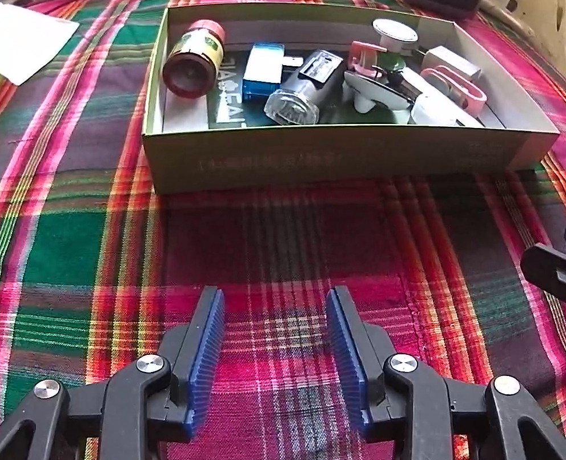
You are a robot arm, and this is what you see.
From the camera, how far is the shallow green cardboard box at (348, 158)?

Roughly 15.6 cm

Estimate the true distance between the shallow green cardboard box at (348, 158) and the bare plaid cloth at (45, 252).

Roughly 14.5 cm

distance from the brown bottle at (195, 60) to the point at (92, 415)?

Roughly 17.6 cm

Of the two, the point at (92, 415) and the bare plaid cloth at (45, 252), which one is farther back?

The bare plaid cloth at (45, 252)

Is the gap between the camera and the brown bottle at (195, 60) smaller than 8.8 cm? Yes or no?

No

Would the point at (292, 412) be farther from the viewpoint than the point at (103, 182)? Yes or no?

No

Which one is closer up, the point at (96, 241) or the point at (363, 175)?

The point at (96, 241)

